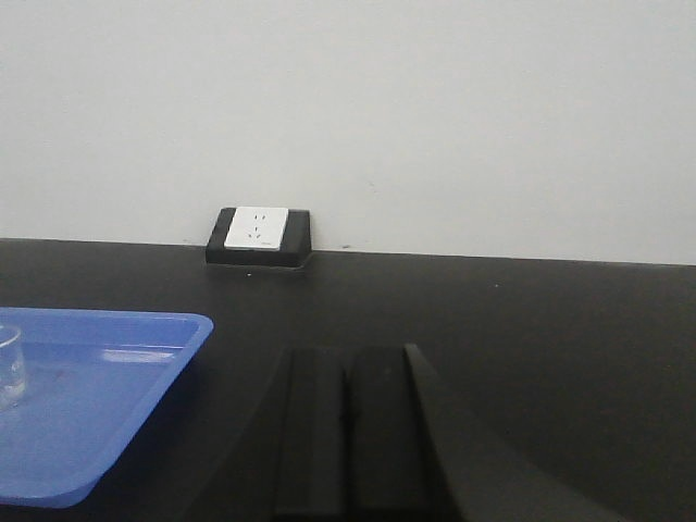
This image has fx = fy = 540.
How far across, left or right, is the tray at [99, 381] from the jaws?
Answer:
Left: 0.223 m
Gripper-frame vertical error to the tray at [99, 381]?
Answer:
Down: 0.225 m
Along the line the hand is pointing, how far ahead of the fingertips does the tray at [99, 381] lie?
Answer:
0.316 m
